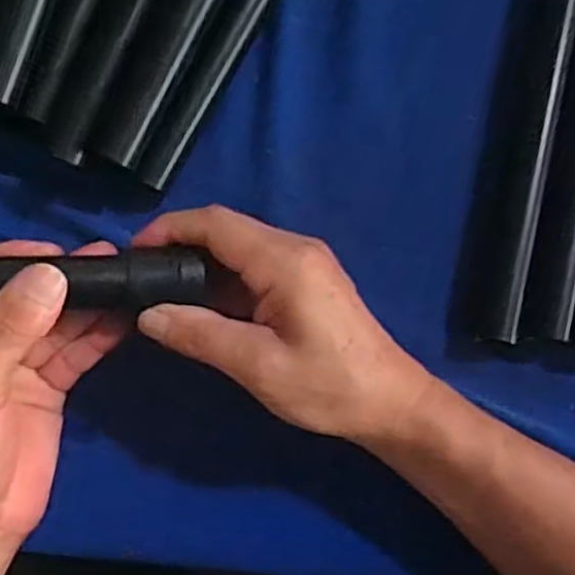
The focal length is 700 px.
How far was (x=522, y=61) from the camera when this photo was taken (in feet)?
1.25

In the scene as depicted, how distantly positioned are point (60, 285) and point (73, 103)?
13.3 centimetres

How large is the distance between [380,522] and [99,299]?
187mm

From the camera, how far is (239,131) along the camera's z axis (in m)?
0.40

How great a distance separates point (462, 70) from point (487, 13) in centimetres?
3.6

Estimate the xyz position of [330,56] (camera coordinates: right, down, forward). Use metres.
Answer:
(0.024, -0.131, 0.400)

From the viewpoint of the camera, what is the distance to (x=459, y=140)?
0.38 meters

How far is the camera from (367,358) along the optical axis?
11.79 inches

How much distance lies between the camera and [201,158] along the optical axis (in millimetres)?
399

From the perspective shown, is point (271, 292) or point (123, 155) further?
point (123, 155)

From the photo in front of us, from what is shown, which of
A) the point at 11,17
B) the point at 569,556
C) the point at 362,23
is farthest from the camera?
the point at 362,23

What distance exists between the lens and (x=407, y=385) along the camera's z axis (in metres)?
0.30

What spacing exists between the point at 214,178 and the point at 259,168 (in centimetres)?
2.6

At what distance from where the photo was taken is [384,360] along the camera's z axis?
11.92 inches

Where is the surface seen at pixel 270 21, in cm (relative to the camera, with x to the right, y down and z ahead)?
(-1.0, -15.2, 40.5)

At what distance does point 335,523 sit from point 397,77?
0.25 meters

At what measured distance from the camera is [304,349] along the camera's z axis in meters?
0.29

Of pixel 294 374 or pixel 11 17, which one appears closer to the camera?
pixel 294 374

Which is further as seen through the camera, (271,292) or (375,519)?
(375,519)

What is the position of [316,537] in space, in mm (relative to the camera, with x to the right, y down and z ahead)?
(16, 139, 380)

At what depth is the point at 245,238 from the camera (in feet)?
0.99

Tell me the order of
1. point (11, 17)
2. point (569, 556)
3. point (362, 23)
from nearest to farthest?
point (569, 556)
point (11, 17)
point (362, 23)

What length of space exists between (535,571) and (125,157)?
288mm
